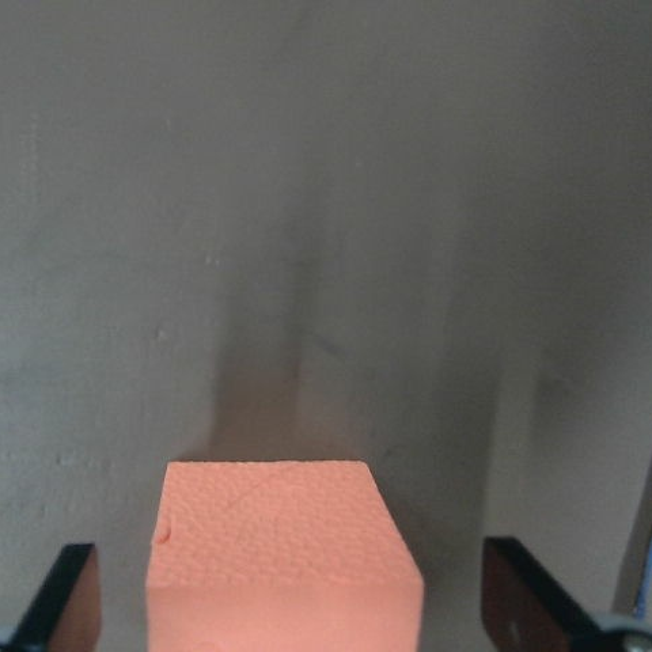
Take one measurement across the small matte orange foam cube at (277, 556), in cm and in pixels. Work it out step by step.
Real span: about 5.8 cm
Edges: (151, 556), (410, 556)
Apparent span = 410 - 151 = 259 px
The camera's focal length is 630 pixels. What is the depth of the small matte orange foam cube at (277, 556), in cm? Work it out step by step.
Depth = focal length * real span / apparent span = 630 * 5.8 / 259 = 14.1 cm
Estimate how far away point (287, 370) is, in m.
0.183
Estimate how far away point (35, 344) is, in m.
0.180
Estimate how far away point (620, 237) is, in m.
0.176
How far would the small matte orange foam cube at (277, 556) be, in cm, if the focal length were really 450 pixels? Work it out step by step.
Depth = focal length * real span / apparent span = 450 * 5.8 / 259 = 10.1 cm
